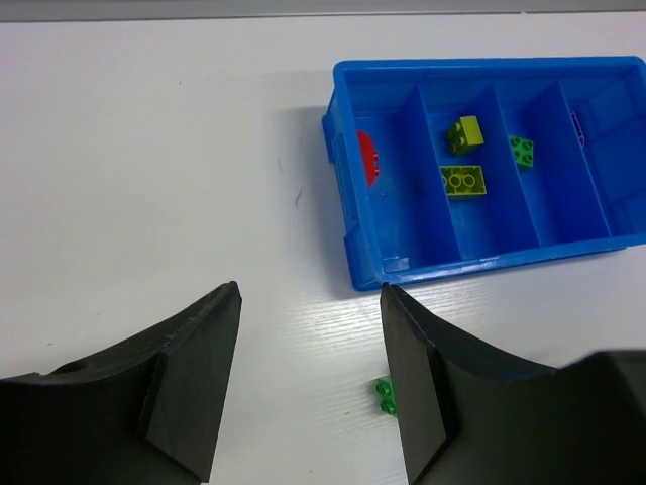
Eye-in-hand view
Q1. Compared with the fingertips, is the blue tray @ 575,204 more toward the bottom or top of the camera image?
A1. The blue tray @ 575,204 is nearer the top of the camera image than the fingertips.

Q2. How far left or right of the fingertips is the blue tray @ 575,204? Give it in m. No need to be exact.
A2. Approximately 0.27m to the right.

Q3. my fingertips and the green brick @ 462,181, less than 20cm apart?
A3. no

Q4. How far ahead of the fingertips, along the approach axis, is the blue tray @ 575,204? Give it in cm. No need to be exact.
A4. Around 21cm forward.

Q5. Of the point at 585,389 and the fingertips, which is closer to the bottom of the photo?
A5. The point at 585,389 is closer to the bottom edge than the fingertips.

